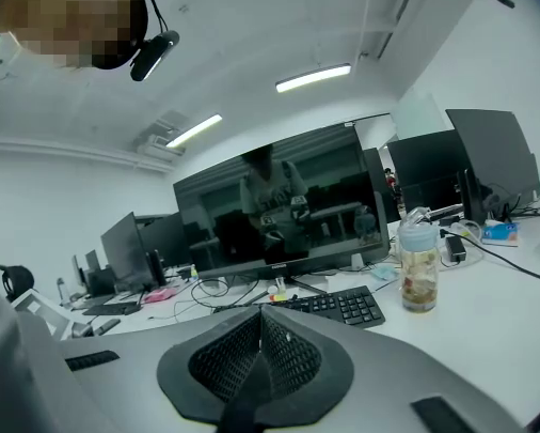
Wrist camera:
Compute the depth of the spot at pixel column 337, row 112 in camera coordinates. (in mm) It's about 2695 mm away.
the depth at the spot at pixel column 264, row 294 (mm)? Depth: 490 mm.
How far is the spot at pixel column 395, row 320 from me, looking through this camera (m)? I'd say 0.235 m.
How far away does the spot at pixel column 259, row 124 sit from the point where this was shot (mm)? That's 3020 mm.
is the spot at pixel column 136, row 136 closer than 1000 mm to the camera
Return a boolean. False
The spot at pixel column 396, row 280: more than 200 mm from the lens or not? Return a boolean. True
